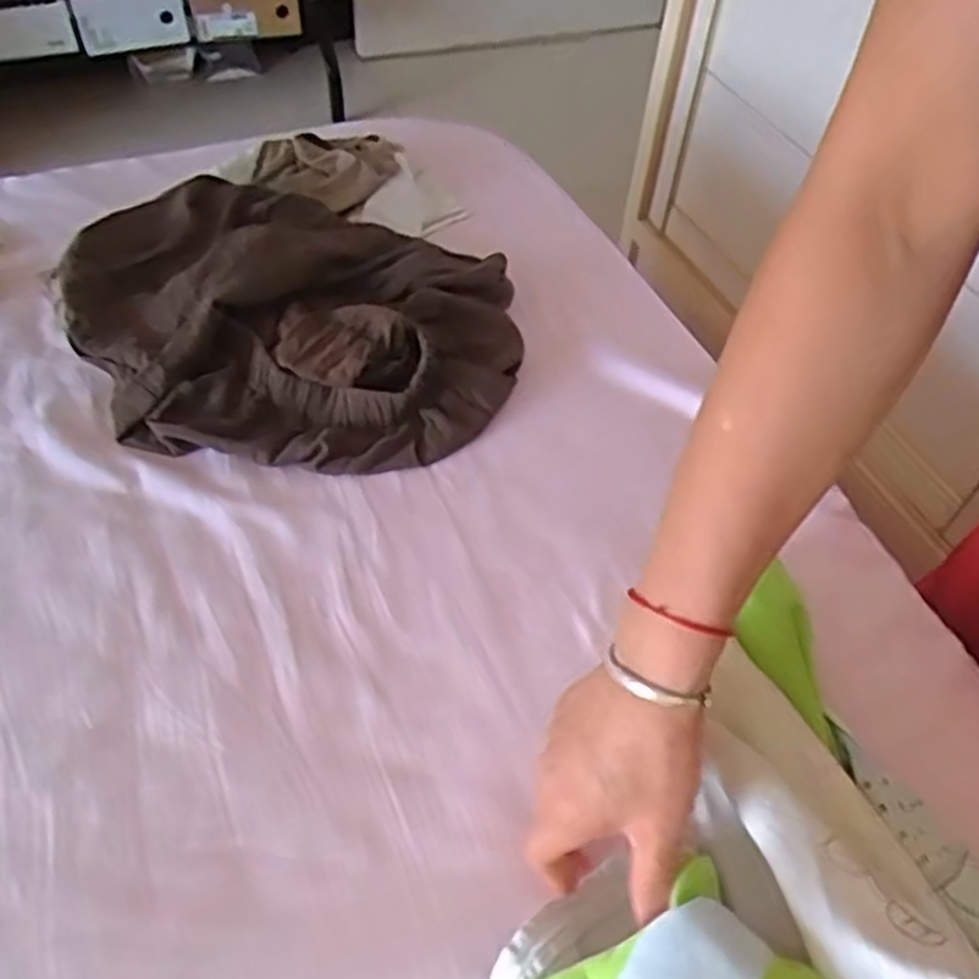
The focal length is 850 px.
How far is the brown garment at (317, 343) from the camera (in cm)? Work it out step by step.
Endpoints: (60, 301), (524, 353)
Real span: about 38.3 cm
Span in the image = sqrt((524 - 60)^2 + (353 - 301)^2) = 467 px
Distance from the camera = focal length * real span / span in the image = 850 * 38.3 / 467 = 69.7 cm
